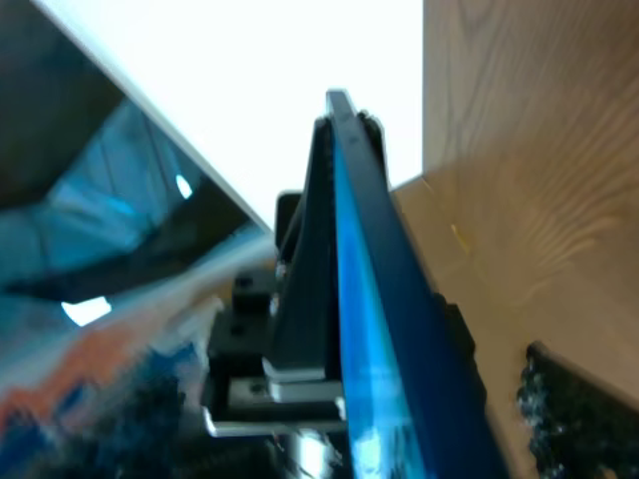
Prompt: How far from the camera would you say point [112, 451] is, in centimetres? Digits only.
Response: 7.3

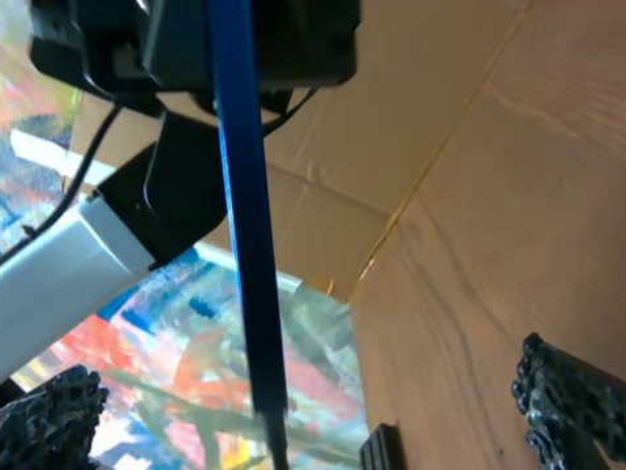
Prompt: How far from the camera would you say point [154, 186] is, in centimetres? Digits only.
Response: 21.5

